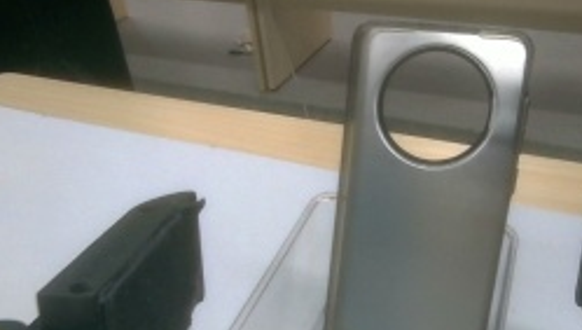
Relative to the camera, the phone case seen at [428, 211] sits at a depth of 9.1 inches.
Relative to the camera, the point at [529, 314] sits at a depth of 10.5 inches.
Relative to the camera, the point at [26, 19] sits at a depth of 59.3 inches.
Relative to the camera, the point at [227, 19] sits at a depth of 104.4 inches.
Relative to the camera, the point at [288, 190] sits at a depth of 15.0 inches.
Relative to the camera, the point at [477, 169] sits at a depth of 8.7 inches.
